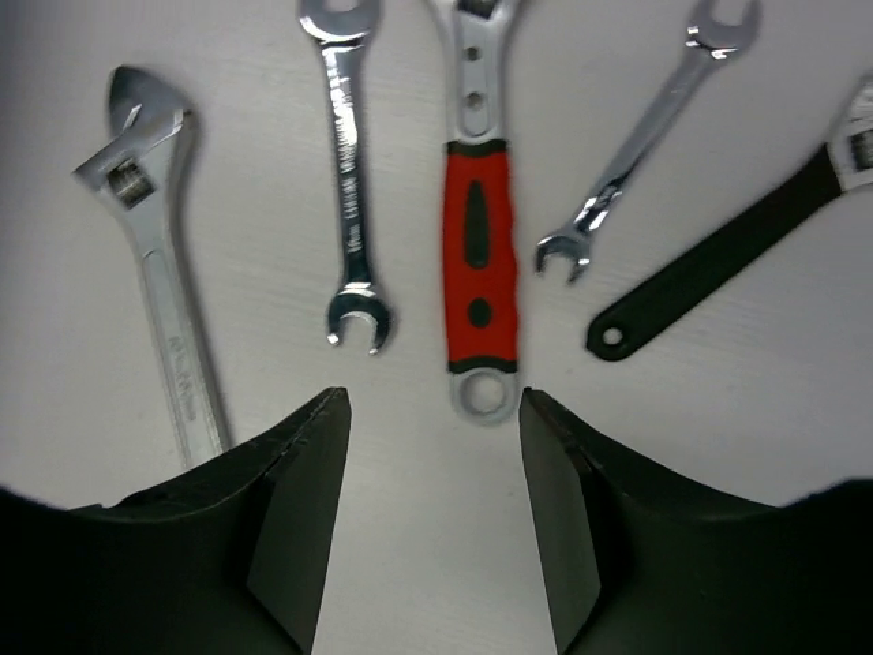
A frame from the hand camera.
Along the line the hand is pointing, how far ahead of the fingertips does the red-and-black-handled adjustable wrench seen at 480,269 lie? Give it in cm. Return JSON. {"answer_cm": 9.8}
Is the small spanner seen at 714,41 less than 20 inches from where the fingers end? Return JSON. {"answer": true}
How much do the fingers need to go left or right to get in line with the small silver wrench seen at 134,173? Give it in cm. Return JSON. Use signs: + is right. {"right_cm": -14.5}
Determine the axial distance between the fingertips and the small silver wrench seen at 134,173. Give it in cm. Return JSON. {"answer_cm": 14.2}
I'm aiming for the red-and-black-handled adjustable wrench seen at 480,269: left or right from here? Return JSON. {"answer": "right"}
